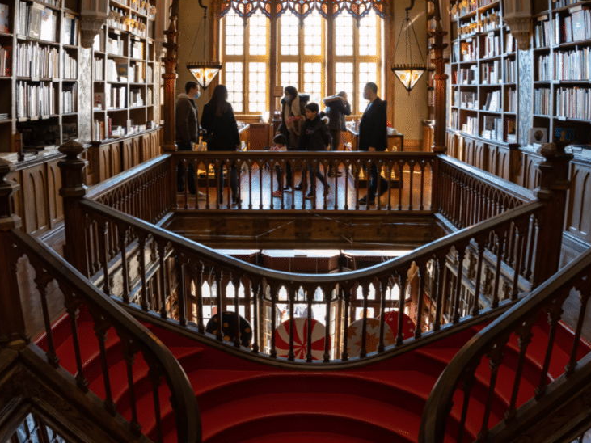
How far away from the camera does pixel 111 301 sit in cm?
273

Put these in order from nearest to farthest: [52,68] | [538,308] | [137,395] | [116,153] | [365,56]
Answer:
[538,308]
[137,395]
[52,68]
[116,153]
[365,56]

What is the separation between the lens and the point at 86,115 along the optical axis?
7552mm

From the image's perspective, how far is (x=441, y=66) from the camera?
22.2ft

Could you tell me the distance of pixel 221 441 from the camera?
3.76m

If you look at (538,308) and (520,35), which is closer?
(538,308)

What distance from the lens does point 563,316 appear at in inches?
149

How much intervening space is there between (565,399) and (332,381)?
1638 millimetres

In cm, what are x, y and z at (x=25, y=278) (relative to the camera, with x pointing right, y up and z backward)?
(-197, -42, -455)

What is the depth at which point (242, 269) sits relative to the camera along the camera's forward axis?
3.81 metres

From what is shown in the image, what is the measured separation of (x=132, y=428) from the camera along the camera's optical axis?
9.22ft

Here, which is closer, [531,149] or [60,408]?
[60,408]

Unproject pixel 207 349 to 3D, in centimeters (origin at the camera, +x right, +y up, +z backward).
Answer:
(-58, -84, -408)

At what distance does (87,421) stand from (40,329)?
0.84 metres

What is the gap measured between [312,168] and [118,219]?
3.23 metres

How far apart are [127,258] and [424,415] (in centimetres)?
283

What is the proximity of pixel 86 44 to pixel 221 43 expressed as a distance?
6.69 m

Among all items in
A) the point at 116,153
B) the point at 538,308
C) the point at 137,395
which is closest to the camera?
the point at 538,308

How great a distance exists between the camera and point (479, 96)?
32.6ft

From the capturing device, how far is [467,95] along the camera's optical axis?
422 inches

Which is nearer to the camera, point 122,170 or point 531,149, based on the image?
point 531,149

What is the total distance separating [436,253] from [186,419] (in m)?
1.88

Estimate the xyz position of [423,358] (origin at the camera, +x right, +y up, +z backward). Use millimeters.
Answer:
(844, -905, -4090)
